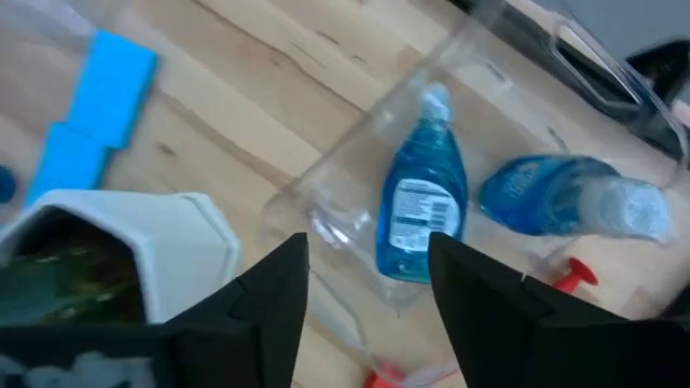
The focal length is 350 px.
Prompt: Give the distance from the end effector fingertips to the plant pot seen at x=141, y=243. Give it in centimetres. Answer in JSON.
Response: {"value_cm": 17.8}

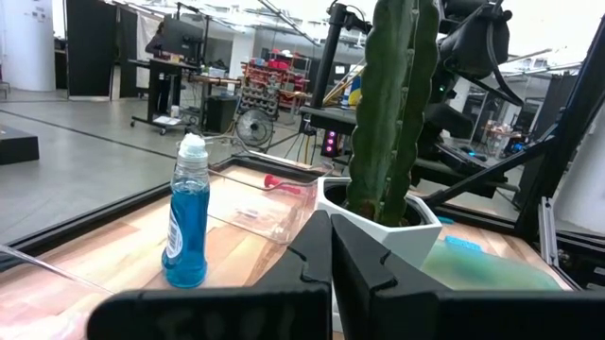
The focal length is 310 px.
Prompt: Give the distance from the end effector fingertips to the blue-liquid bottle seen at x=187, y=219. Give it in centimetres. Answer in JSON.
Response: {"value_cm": 24.1}

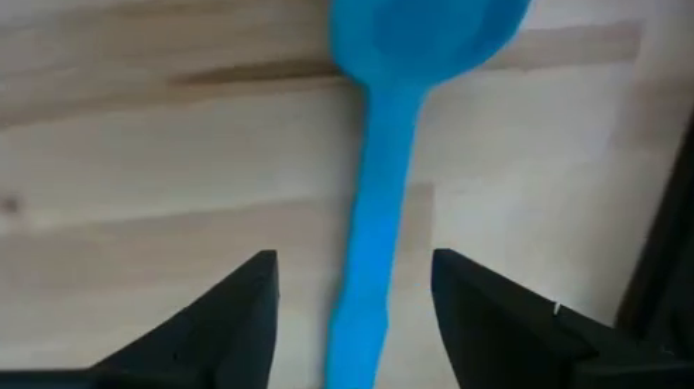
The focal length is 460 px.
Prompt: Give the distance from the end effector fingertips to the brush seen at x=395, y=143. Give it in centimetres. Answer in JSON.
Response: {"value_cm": 3.9}

